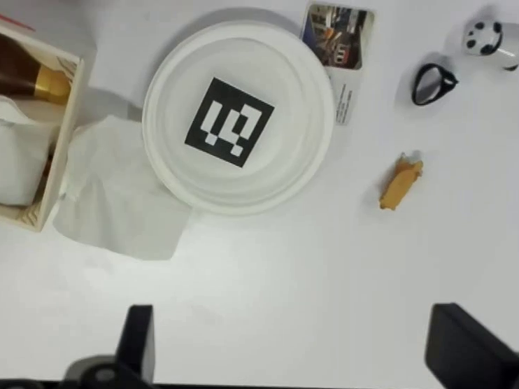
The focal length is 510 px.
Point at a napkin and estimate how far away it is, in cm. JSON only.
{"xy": [123, 196], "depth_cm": 42.8}
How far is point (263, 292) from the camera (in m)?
0.503
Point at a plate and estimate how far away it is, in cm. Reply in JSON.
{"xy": [294, 139], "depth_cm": 42.6}
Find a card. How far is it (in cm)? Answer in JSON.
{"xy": [339, 42], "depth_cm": 39.4}
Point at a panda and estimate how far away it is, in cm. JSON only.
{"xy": [508, 47], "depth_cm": 39.3}
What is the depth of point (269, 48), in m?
0.387
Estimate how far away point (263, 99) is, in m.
0.410
